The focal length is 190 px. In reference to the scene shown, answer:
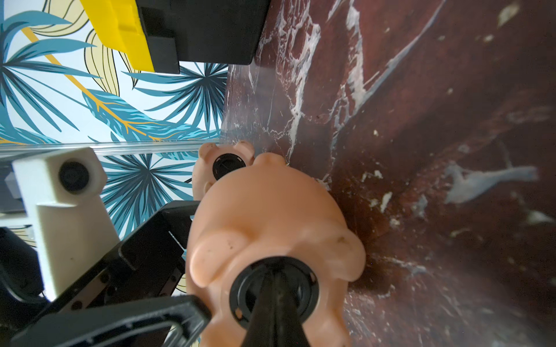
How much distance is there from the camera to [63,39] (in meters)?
0.391

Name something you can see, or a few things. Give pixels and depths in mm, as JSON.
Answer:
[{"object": "peach-pink piggy bank", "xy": [270, 223], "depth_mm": 89}, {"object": "paler pink piggy bank", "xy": [201, 177], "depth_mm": 250}]

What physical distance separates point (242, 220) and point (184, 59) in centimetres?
25.0

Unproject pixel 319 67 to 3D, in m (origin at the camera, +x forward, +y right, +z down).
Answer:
(0.151, 0.036, -0.074)

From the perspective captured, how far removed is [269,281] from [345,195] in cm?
7.7

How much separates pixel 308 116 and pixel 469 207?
0.120m

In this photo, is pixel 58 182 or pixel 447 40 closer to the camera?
pixel 447 40

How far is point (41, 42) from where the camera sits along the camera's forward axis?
0.387 metres

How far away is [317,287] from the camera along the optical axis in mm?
97

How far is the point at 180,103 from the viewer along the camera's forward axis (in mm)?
597

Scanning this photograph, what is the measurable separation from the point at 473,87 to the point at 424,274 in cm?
7.6

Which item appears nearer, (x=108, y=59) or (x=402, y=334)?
(x=402, y=334)

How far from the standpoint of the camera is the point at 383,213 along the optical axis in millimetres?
109

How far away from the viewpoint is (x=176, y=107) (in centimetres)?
60.9

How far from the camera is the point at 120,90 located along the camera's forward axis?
20.40 inches

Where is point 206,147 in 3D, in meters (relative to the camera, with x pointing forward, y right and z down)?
(0.253, -0.087, -0.028)

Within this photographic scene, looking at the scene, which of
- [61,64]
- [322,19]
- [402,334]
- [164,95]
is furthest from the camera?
[164,95]

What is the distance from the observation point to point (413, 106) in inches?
3.52
